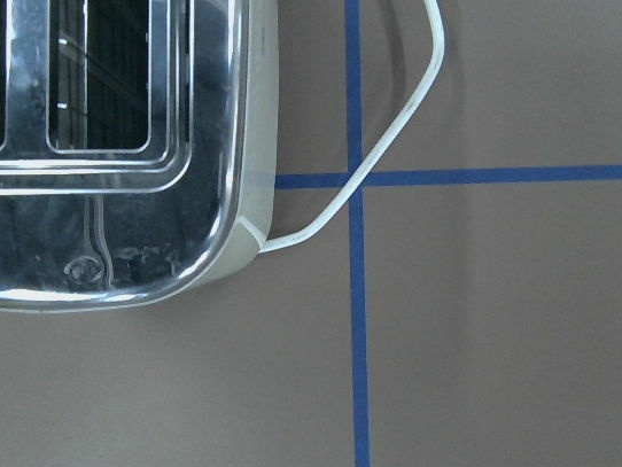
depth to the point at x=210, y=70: 19 centimetres.
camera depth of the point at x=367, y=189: 37 centimetres.
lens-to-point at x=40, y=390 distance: 37 centimetres.
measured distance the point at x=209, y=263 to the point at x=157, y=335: 20 centimetres.
